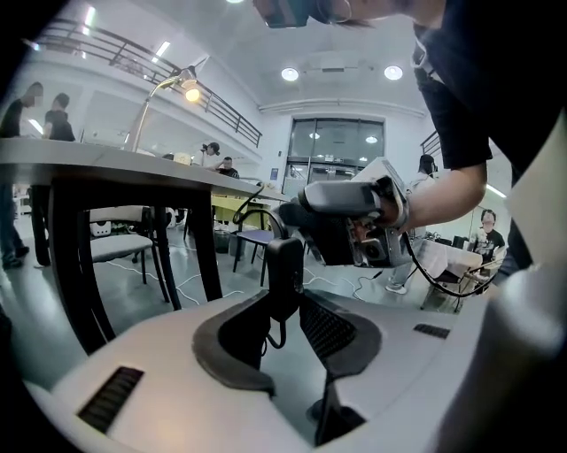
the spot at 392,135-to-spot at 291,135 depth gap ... 140 cm
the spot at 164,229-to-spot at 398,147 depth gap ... 267 cm
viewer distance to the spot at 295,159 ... 463 cm
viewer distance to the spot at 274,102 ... 410 cm
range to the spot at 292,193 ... 481 cm
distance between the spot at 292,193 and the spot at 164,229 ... 456 cm
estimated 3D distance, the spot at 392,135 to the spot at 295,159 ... 348 cm
